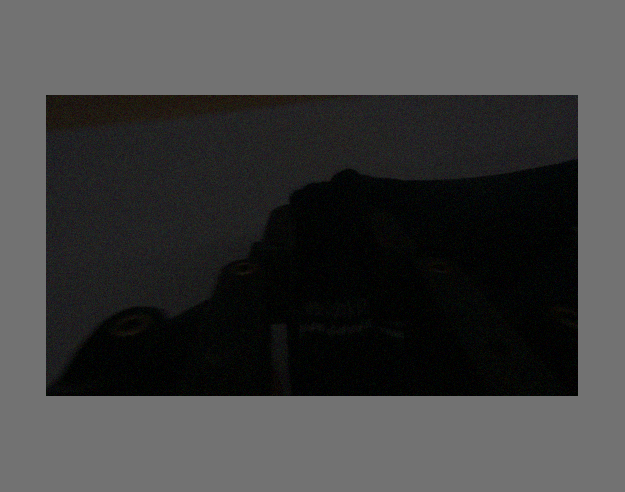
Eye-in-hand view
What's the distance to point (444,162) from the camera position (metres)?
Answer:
About 0.213 metres.
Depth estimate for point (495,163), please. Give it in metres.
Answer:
About 0.217 metres.
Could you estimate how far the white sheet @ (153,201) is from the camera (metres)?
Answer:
About 0.177 metres.
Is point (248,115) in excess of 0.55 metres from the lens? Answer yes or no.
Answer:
No.
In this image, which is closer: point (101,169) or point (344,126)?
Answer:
Point (101,169).
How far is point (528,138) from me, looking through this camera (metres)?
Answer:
About 0.235 metres.
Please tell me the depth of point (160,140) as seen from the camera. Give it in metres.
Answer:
About 0.206 metres.
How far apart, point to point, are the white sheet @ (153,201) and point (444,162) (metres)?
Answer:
About 0.214 metres.
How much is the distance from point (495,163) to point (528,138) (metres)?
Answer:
About 0.053 metres.
